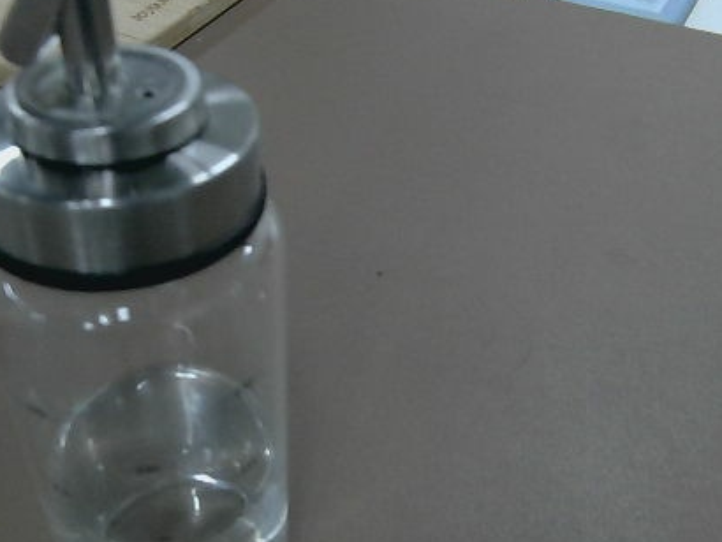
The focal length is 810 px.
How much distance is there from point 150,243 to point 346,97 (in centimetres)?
36.4

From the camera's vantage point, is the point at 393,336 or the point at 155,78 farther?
the point at 393,336

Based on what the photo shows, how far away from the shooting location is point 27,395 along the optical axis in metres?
0.16

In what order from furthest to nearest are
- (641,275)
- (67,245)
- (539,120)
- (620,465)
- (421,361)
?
(539,120) → (641,275) → (421,361) → (620,465) → (67,245)

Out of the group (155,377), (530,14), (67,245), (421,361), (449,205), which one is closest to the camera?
(67,245)

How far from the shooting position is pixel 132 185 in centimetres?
13.0

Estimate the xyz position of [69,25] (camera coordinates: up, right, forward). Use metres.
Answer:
(0.039, -0.046, 0.127)

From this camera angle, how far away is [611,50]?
54.8 centimetres

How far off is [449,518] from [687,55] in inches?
15.68

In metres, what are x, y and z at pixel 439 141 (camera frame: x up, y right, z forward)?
(0.071, 0.043, 0.451)

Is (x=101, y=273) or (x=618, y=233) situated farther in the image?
(x=618, y=233)

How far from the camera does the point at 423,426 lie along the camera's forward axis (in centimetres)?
30.0

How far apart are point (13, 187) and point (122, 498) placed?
7.2 centimetres

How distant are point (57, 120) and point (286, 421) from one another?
0.583 ft

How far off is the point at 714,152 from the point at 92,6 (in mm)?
405

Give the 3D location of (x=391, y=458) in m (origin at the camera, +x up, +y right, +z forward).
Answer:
(-0.067, 0.011, 0.288)

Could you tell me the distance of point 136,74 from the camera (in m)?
0.14

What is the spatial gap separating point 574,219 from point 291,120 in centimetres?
16.6

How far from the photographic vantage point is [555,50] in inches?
21.42

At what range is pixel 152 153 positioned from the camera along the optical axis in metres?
0.13

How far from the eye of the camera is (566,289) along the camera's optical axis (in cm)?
36.3

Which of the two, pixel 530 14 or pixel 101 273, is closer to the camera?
pixel 101 273

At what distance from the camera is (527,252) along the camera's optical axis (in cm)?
38.1
